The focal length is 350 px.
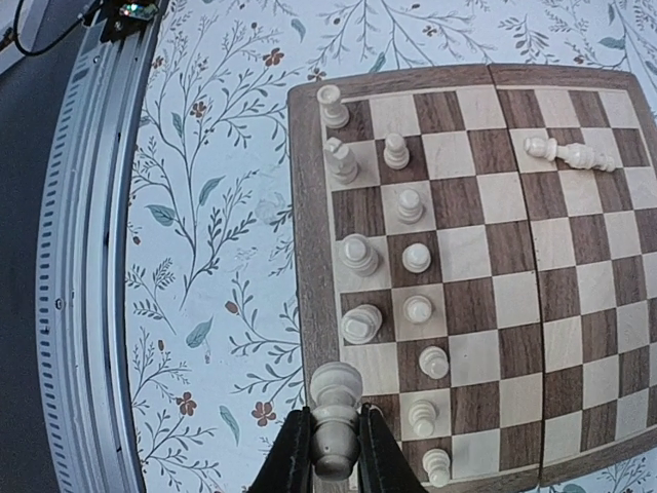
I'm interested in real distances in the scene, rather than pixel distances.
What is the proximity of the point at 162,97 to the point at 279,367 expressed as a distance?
25.5cm

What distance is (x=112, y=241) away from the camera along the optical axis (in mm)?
263

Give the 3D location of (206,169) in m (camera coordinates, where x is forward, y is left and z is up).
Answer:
(0.257, 0.095, 0.058)

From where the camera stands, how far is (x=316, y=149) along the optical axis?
0.712ft

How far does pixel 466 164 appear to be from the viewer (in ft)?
0.652

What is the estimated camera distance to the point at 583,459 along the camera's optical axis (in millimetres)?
155

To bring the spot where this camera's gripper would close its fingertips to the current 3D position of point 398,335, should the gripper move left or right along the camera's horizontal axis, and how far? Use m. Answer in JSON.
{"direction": "right", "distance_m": 0.038}

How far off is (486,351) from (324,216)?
0.124 metres

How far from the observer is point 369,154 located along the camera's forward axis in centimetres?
21.0

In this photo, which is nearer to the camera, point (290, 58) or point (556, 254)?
point (556, 254)

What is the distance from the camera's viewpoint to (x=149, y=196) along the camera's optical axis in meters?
0.263

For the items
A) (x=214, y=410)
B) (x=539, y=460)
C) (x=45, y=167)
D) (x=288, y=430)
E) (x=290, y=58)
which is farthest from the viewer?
(x=45, y=167)

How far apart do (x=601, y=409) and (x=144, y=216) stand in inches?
14.36

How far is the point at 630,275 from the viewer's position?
6.65 inches

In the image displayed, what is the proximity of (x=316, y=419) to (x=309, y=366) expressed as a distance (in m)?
0.117

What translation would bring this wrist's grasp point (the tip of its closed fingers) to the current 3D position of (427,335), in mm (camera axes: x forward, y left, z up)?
(95, -54, 1)

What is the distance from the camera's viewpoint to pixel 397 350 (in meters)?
0.190

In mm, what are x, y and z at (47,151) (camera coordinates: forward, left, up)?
(300, 322, 106)

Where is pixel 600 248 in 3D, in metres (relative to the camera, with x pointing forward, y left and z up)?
(0.176, -0.171, -0.002)

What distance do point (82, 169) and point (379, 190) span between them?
28.8cm

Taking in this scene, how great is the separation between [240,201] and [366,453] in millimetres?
208

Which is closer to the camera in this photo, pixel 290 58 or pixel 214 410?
pixel 214 410

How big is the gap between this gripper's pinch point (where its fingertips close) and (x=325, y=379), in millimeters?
14

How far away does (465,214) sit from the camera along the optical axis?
19.4 centimetres

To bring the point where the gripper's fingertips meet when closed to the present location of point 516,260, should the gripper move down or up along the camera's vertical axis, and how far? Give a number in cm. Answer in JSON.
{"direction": "up", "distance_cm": 4.3}

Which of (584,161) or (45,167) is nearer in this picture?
(584,161)

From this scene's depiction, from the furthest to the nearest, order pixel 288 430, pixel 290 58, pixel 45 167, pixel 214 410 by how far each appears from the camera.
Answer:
1. pixel 45 167
2. pixel 290 58
3. pixel 214 410
4. pixel 288 430
